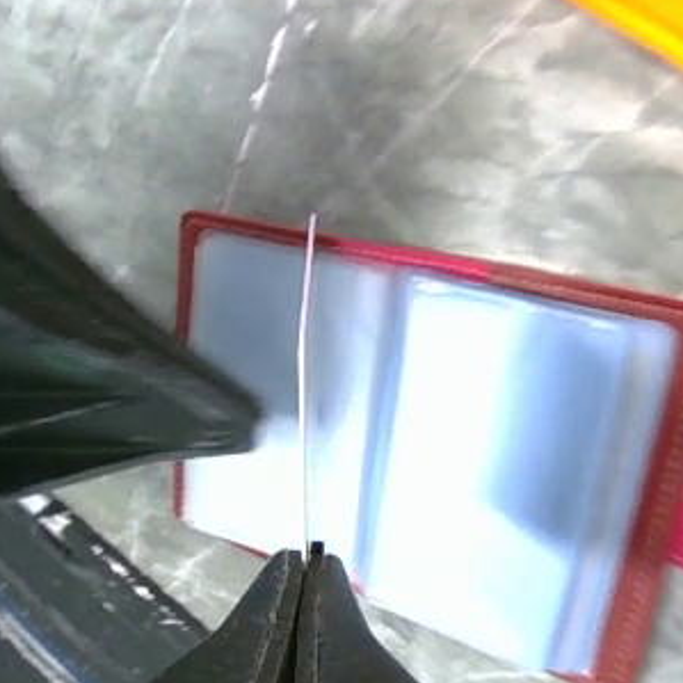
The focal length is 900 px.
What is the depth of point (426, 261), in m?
0.23
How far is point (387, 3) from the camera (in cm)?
22.4
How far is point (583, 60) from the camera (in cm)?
20.3
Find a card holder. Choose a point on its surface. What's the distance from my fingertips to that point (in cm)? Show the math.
Where the fingertips would meet: at (306, 573), depth ≈ 14.9 cm
Card holder: at (508, 419), depth ≈ 23.2 cm
Ahead = object depth - fingertip depth = 23.2 - 14.9 = 8.3 cm
Right of the fingertips ≈ 4.9 cm
Down from the fingertips ≈ -2.9 cm
Distance = √(ahead² + right² + down²) = √(8.3² + 4.9² + (-2.9)²) = 10.1 cm
